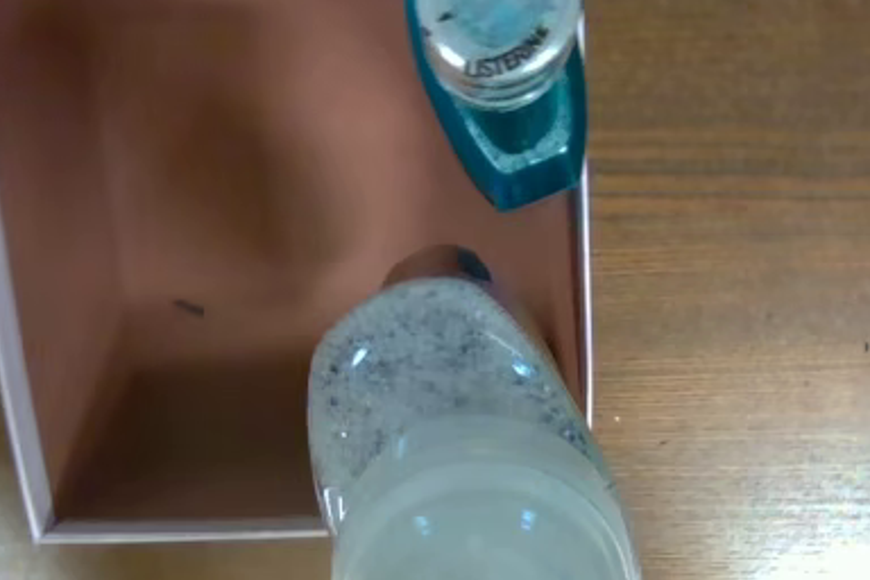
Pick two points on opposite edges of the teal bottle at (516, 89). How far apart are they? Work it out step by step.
Physical span: about 3.8 cm
Edges: (424, 92), (583, 88)
Apparent span = sqrt((583 - 424)^2 + (92 - 88)^2) = 159 px
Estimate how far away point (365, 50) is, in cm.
30.2
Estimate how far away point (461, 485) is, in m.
0.098
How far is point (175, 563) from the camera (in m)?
0.356
